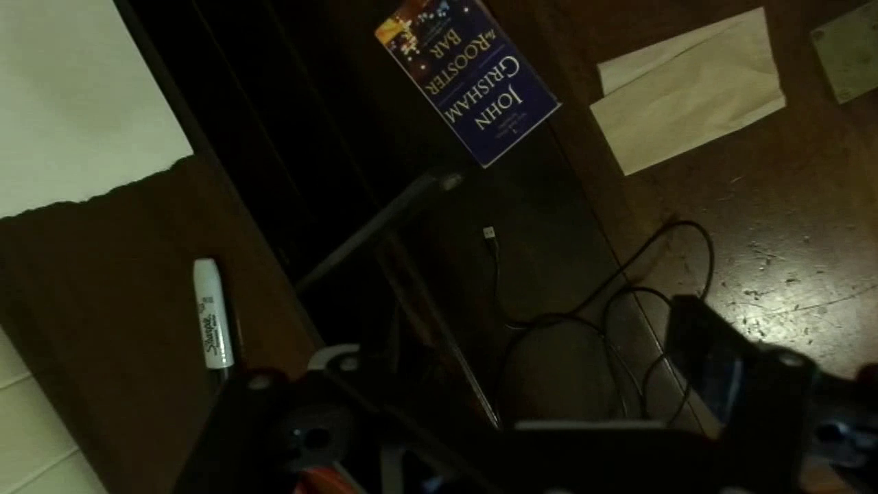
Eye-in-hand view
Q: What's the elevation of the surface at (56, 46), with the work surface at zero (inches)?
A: 9.7
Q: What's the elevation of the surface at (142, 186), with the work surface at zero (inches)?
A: 9.8
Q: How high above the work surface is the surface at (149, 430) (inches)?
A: 9.7
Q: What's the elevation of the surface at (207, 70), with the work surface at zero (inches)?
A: 5.4
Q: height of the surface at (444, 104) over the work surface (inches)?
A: 1.1
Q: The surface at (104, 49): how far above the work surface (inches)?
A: 9.8
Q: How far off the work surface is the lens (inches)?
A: 23.3
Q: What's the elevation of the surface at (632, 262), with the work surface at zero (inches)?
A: 0.0
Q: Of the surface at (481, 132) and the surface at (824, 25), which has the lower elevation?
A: surface at (824, 25)
